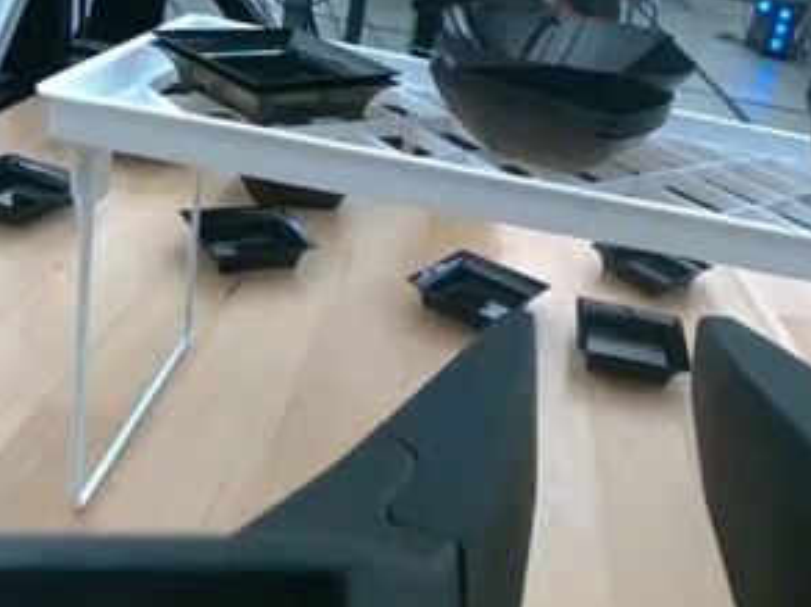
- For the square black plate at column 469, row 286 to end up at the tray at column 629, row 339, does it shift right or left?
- Right
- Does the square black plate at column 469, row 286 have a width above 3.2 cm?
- Yep
